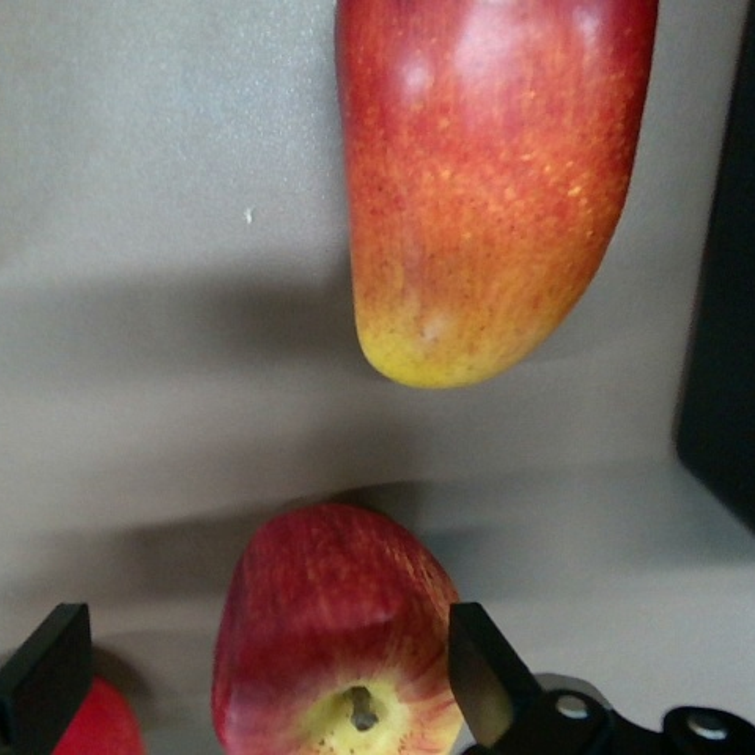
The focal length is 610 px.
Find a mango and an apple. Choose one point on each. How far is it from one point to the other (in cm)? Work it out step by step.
Mango: at (488, 180), depth ~ 11.2 cm
Apple: at (340, 651), depth ~ 13.9 cm
Difference across the image ~ 10.2 cm
Depth difference = 13.9 - 11.2 = 2.7 cm
Straight-line distance = sqrt(difference across the image**2 + depth difference**2) = sqrt(10.2**2 + 2.7**2) = 10.6 cm
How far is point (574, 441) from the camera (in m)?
0.189
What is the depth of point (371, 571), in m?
0.150
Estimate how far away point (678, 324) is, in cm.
18.0
